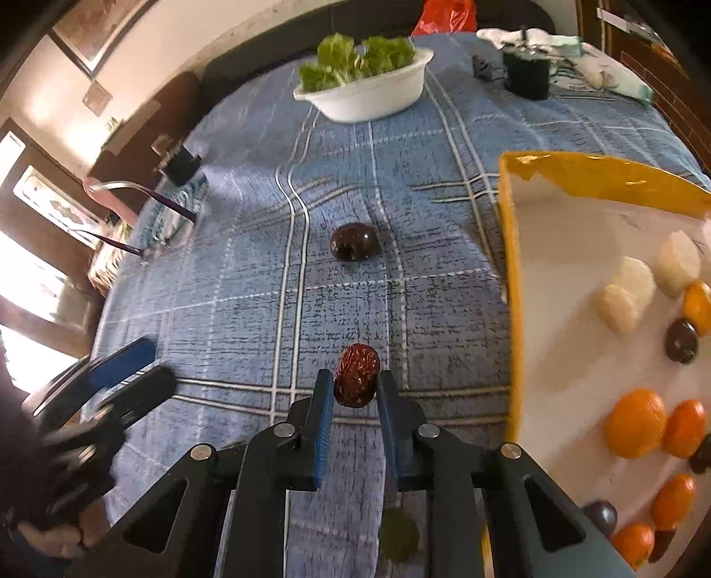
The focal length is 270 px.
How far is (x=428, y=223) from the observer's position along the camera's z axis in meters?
0.154

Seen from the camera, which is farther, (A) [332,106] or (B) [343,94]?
(A) [332,106]

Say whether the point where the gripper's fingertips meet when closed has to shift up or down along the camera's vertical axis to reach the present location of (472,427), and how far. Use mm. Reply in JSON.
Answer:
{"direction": "down", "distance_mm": 25}

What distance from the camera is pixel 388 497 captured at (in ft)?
0.398

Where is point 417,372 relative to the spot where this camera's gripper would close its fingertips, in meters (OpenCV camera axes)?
(0.035, -0.001, 0.014)

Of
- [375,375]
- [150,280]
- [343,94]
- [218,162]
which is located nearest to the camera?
[375,375]

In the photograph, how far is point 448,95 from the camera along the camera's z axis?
0.695 feet

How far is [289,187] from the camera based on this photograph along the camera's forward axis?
0.211 metres

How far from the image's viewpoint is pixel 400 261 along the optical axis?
0.563 ft

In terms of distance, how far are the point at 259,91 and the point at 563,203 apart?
1.825 ft

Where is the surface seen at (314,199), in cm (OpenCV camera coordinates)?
(-2.8, -8.3, 19.8)

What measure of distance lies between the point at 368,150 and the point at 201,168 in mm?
282

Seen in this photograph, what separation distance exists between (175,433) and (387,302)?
0.212 meters

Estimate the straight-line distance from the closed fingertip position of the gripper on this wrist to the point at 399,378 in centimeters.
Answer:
3.0

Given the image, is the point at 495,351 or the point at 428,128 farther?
the point at 428,128

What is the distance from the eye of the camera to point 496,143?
17.2cm

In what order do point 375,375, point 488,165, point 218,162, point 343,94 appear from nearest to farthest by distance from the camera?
point 375,375
point 488,165
point 343,94
point 218,162

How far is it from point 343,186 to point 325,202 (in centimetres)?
2.0

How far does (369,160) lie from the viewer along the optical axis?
8.35 inches

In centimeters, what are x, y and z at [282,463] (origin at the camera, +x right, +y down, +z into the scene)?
(-2.0, 4.5, 6.8)

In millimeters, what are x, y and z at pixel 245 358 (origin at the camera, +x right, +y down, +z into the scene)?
(-77, 37, 187)

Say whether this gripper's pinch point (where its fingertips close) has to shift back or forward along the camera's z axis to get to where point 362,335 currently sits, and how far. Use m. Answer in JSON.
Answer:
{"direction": "forward", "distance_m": 0.033}

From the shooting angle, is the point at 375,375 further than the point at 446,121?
No

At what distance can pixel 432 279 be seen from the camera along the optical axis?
0.524ft

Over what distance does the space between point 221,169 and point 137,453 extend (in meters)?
0.350

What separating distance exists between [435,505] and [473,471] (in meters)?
0.021

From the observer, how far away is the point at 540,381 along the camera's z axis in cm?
11.3
